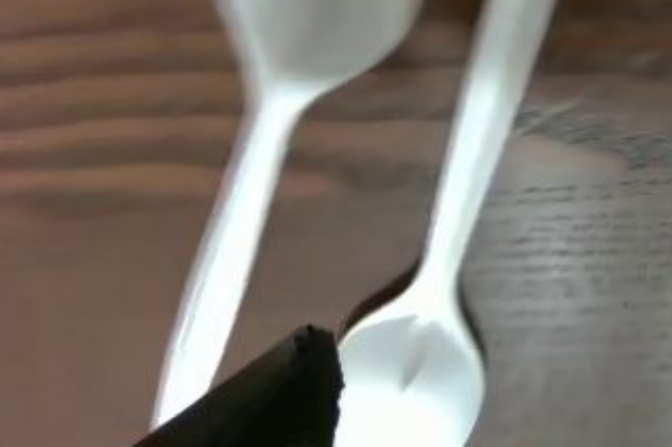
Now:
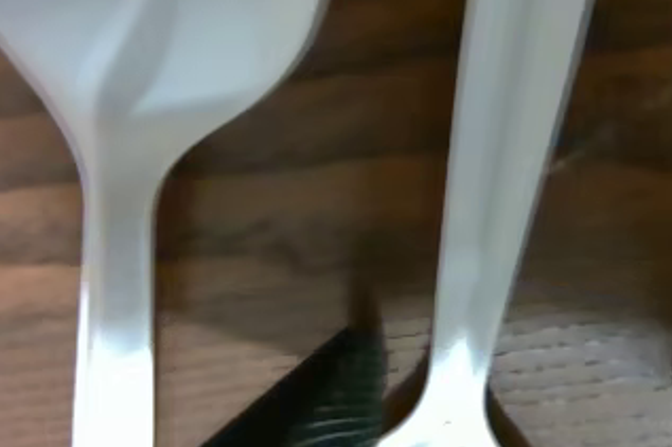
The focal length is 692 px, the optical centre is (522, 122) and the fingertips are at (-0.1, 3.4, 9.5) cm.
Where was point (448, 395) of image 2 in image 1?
[432, 282]
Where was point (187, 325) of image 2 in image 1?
[282, 214]
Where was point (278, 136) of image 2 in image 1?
[353, 102]
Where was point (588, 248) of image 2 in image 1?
[523, 190]
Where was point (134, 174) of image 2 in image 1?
[281, 109]
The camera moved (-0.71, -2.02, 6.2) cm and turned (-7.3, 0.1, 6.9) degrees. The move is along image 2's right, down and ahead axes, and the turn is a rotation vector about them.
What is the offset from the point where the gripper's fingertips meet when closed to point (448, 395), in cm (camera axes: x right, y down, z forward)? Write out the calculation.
Match in image 1: (432, 282)
Lens distortion: small
Without the rotation = (432, 282) rotated by (7.3, -0.1, -6.9) degrees = (447, 201)
Parallax in y = 201 − 395 = -194 px
Pixels from centre = 201 − 122 = 79 px
Depth = (focal length × move down − pixels from centre × move ahead) / parallax = (692 × (-2.02) − 79 × 6.2) / (-194) = (-1397.84 − 489.8) / (-194) = -1887.64 / (-194) = 9.7 cm
Right of the camera = (x − centre x) × depth / focal length = (448 − 522) × 9.7 / 692 = -1.0 cm
Down from the camera = (y − centre y) × depth / focal length = (395 − 122) × 9.7 / 692 = 3.8 cm
From the fingertips = (right, down, depth) − fingertips = (-1.0, 3.8, 9.7) − (-0.1, 3.4, 9.5) = (-0.9, 0.4, 0.2) cm
Would closing now pinch that exact spot? yes
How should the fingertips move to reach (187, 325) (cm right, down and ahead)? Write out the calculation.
Match in image 1: (282, 214)
Lens distortion: small
Without the rotation = (282, 214) rotated by (7.3, -0.1, -6.9) degrees = (291, 153)
Parallax in y = 153 − 325 = -172 px
Pixels from centre = 153 − 122 = 31 px
Depth = (focal length × move down − pixels from centre × move ahead) / parallax = (692 × (-2.02) − 31 × 6.2) / (-172) = (-1397.84 − 192.2) / (-172) = -1590.04 / (-172) = 9.2 cm
Right of the camera = (x − centre x) × depth / focal length = (187 − 522) × 9.2 / 692 = -4.5 cm
Down from the camera = (y − centre y) × depth / focal length = (325 − 122) × 9.2 / 692 = 2.7 cm
From the fingertips = (right, down, depth) − fingertips = (-4.5, 2.7, 9.2) − (-0.1, 3.4, 9.5) = (-4.4, -0.7, -0.3) cm
Would closing now pinch that exact spot? maybe
